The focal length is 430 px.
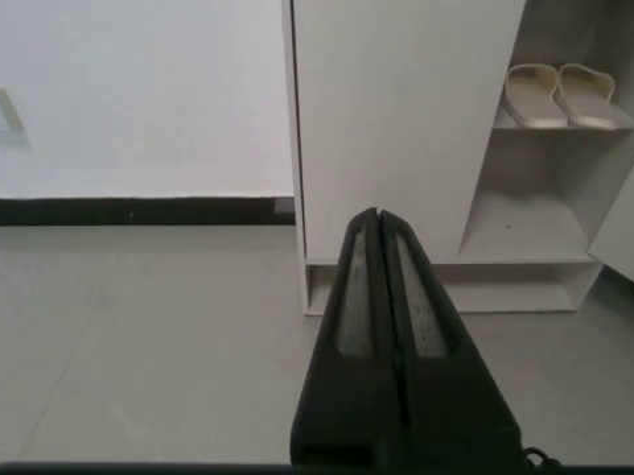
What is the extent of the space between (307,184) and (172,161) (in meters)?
0.38

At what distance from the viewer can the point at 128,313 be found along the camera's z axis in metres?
0.73

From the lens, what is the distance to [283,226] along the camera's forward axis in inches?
33.99

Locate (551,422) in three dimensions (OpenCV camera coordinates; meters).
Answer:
(0.321, 0.254, 0.573)

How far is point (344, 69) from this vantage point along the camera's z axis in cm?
42.9

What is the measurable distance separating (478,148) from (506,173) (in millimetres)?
321

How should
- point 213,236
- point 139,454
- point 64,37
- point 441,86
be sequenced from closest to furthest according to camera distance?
point 441,86
point 139,454
point 64,37
point 213,236

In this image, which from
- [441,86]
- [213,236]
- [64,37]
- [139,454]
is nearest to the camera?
[441,86]

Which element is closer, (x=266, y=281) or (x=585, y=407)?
(x=585, y=407)

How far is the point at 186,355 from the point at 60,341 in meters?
0.20

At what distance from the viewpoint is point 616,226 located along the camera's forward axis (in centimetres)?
56.4

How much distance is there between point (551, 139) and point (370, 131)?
46.3 cm

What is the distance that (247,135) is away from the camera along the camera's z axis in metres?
0.76

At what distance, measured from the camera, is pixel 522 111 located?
0.53 metres

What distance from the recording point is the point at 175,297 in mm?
746

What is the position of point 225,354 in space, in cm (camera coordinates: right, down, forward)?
(-13.7, 17.5, 66.2)

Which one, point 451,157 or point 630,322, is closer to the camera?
point 451,157

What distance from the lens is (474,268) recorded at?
746 millimetres

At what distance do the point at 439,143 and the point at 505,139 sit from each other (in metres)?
0.37

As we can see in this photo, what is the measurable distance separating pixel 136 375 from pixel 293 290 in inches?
10.52

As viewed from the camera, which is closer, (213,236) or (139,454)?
(139,454)

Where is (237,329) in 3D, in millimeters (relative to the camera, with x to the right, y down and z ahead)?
(-125, 145, 697)

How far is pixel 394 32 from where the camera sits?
1.339 feet
